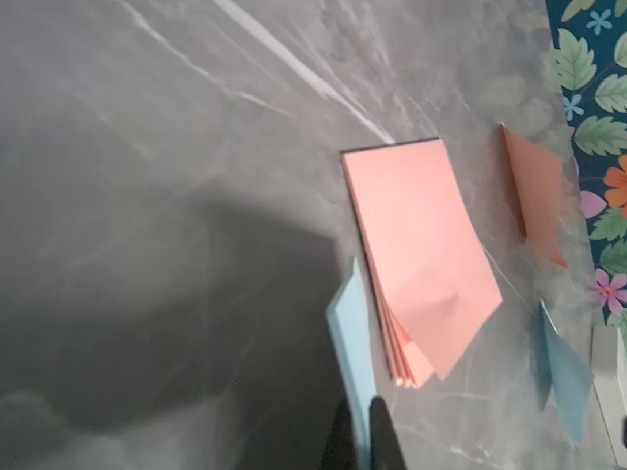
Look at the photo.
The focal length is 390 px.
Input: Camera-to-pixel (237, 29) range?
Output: In this image, the depth of pixel (237, 29) is roughly 10.2 centimeters.
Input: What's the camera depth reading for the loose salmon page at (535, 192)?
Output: Along the camera's viewing axis, the loose salmon page at (535, 192) is 23.7 centimeters out.
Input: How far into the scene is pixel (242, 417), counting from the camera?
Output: In this image, the depth of pixel (242, 417) is roughly 9.3 centimeters.
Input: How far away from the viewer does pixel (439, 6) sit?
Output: Pixel (439, 6) lies at roughly 19.7 centimeters from the camera.
